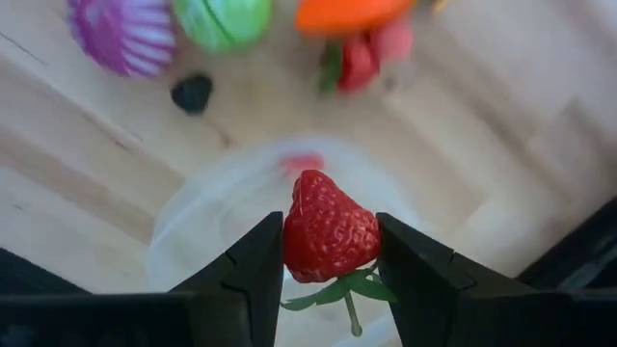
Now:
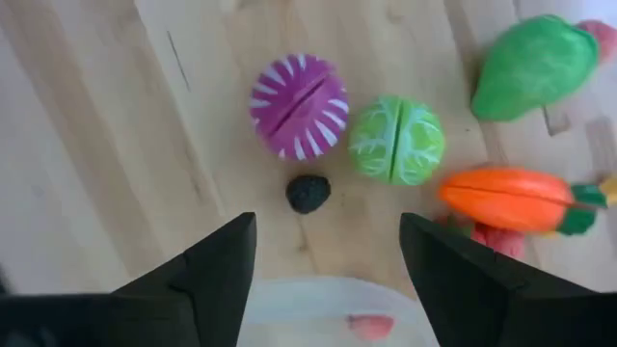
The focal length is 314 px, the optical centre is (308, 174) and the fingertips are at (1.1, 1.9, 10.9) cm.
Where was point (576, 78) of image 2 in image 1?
out of view
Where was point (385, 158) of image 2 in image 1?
[207, 23]
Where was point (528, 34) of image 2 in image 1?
out of view
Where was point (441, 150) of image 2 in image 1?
out of view
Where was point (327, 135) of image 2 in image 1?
[157, 35]
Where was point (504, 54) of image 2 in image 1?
out of view
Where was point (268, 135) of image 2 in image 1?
[105, 61]
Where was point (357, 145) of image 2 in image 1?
[185, 28]
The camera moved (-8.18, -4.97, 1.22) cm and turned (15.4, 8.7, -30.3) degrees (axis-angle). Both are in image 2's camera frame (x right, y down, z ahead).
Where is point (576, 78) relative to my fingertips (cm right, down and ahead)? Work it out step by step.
Match in image 1: out of view, so can't triangulate
Depth by eye ≈ 15.8 cm
Right of the camera ≈ 13.7 cm
Down from the camera ≈ -4.9 cm
Offset = (right, down, depth) - fingertips = (13.7, -4.9, 15.8) - (1.1, 1.9, 10.9) = (12.6, -6.8, 4.9) cm
Would closing now pinch that exact spot? no
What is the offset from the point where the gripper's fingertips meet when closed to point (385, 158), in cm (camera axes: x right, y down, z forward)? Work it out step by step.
Match in image 1: (207, 23)
Lens distortion: small
Without the rotation = (207, 23) rotated by (-15.4, -8.7, 30.3) degrees = (233, 71)
Disparity in x = 233 - 385 = -152 px
Pixels from centre = 233 - 308 = -75 px
Depth = (focal length × move right - pixels from centre × move ahead) / disparity = (314 × (-8.18) - (-75) × 1.22) / (-152) = (-2568.52 - (-91.5)) / (-152) = -2477.02 / (-152) = 16.3 cm
Right of the camera = (x - centre x) × depth / focal length = (385 - 308) × 16.3 / 314 = 4.0 cm
Down from the camera = (y - centre y) × depth / focal length = (158 - 174) × 16.3 / 314 = -0.8 cm
Offset = (right, down, depth) - fingertips = (4.0, -0.8, 16.3) - (1.1, 1.9, 10.9) = (2.9, -2.7, 5.4) cm
Would closing now pinch that exact spot? no
